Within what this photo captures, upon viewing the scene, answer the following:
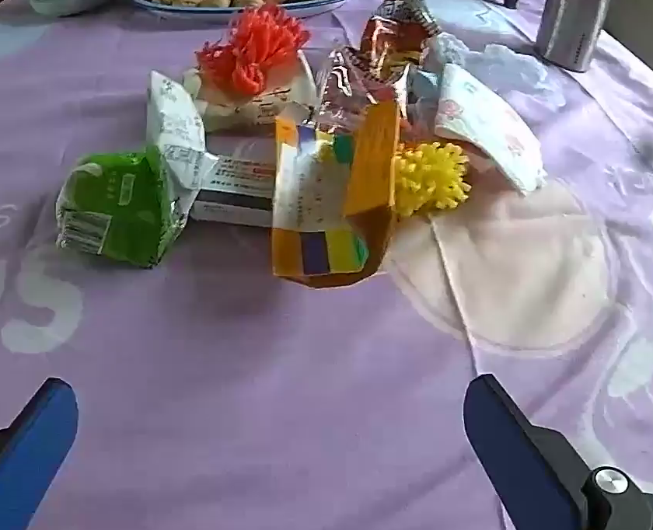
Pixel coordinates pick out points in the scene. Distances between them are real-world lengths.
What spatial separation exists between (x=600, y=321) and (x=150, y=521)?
24.0cm

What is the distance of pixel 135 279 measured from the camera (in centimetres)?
23.1

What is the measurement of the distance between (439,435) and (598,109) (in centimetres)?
37.8

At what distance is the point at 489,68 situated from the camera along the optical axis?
0.356 metres

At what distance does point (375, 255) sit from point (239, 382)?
0.261ft

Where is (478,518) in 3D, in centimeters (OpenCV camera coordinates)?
(6.2, 10.0, 16.4)

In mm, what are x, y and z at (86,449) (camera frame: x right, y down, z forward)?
(-97, 78, 170)

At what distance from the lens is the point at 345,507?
166 millimetres

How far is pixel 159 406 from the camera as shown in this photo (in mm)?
187

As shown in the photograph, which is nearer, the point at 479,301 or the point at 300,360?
the point at 300,360

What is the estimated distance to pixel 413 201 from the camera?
0.825 ft

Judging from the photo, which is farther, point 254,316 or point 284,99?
point 284,99

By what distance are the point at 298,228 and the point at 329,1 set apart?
0.366 meters

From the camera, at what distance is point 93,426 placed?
177mm

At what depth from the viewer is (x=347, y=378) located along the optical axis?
8.07 inches

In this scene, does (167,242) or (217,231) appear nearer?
(167,242)

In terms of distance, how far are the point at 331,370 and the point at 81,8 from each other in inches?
22.03

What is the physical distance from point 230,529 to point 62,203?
180 mm

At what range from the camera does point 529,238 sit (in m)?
0.271

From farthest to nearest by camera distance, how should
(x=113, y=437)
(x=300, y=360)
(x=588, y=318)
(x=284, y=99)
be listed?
(x=284, y=99) → (x=588, y=318) → (x=300, y=360) → (x=113, y=437)

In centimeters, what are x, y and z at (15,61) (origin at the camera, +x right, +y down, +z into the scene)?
(-33.4, -22.2, 40.4)

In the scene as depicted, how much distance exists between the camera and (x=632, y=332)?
0.228m

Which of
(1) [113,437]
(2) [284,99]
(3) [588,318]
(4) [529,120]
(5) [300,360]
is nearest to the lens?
(1) [113,437]
